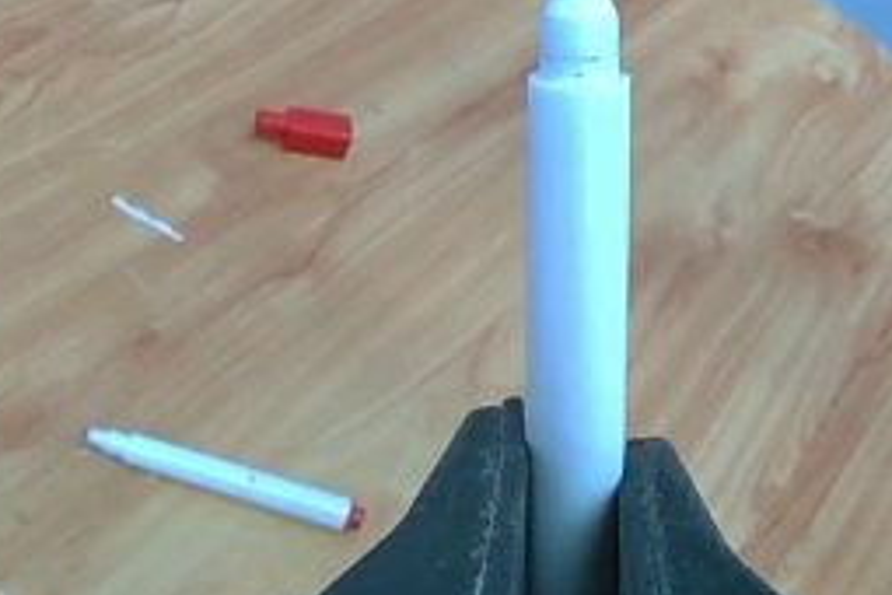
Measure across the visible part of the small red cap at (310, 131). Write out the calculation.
True size ~ 3.4 cm
Endpoints: (255, 122), (352, 138)
Size in pixels = sqrt((352 - 255)**2 + (138 - 122)**2) = 98 px
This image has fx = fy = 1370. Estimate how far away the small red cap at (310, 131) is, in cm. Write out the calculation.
Distance = focal length * true size / size in pixels = 1370 * 3.4 / 98 = 47.5 cm
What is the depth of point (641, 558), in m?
0.105
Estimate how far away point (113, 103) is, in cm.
47.5
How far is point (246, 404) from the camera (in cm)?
42.3
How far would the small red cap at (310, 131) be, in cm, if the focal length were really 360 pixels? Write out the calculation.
Distance = focal length * true size / size in pixels = 360 * 3.4 / 98 = 12.5 cm
